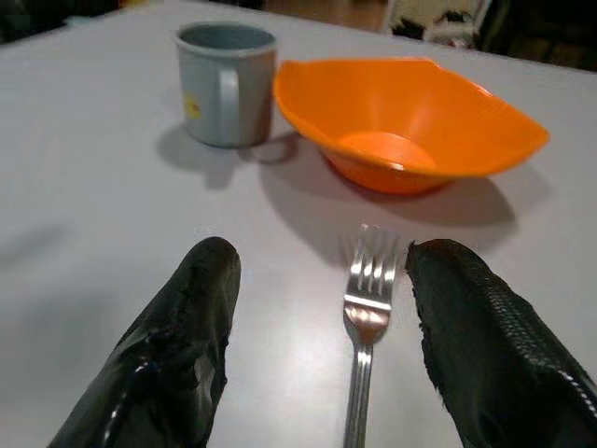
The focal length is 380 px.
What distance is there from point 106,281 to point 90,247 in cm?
2.8

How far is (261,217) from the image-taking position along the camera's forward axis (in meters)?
0.245

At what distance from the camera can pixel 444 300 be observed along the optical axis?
80mm

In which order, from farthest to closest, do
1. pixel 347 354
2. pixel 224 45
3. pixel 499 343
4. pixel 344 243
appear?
pixel 224 45, pixel 344 243, pixel 347 354, pixel 499 343

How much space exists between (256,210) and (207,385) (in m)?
0.184

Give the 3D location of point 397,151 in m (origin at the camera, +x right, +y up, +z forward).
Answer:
(0.080, 0.058, 0.310)

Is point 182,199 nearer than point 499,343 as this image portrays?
No

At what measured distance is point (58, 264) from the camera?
20.1 centimetres

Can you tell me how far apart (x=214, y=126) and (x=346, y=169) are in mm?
102

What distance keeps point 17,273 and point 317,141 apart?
0.176 m

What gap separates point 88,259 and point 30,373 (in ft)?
0.207

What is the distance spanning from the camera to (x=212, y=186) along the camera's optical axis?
261 mm

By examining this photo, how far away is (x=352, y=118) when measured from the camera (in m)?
0.320

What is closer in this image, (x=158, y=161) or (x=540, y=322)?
(x=540, y=322)

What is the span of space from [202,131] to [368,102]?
0.141 metres

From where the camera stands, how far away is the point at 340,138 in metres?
0.318

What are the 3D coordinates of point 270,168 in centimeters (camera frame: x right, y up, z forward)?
(-2.2, 4.0, 28.1)

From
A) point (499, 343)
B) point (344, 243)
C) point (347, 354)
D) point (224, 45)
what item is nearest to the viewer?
point (499, 343)

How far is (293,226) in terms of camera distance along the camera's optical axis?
0.241 m

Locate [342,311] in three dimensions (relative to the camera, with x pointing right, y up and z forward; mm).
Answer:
(22, -47, 198)

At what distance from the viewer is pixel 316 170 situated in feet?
0.936

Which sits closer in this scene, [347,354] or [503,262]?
[347,354]

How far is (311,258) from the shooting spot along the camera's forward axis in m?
0.223
